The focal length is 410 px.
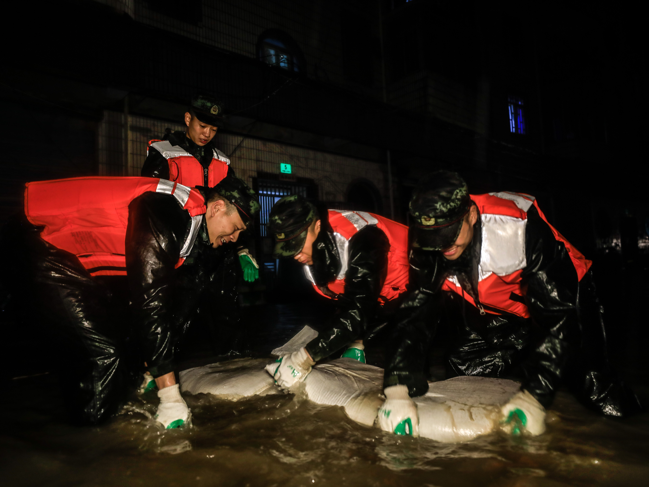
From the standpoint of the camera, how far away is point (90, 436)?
5.55 feet

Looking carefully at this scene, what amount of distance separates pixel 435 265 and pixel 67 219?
167 cm

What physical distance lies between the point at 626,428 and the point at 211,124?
2814 mm

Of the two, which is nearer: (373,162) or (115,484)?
(115,484)

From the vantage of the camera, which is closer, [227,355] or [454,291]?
[454,291]

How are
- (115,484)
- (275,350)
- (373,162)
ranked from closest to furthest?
(115,484) < (275,350) < (373,162)

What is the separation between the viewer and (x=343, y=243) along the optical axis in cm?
220

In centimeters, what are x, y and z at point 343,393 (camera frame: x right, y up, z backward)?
(9, -72, -200)

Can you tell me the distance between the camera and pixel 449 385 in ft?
6.48

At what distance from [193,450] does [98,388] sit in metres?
0.64

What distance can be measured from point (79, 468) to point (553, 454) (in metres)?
1.64

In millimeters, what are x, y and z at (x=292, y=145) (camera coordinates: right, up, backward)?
(-603, 1849, -7781)

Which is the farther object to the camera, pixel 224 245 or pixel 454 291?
pixel 224 245

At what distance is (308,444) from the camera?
1586 mm

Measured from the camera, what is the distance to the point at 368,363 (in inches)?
111

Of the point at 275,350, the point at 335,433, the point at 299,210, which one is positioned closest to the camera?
the point at 335,433

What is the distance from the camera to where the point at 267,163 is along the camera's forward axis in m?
7.38

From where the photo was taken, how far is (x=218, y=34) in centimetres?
693

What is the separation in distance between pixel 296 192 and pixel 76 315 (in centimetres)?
627

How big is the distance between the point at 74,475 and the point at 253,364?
3.82 feet

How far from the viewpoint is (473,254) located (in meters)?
1.86

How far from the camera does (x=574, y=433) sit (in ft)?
5.29

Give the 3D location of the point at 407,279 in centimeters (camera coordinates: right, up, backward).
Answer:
(50, -22, -254)
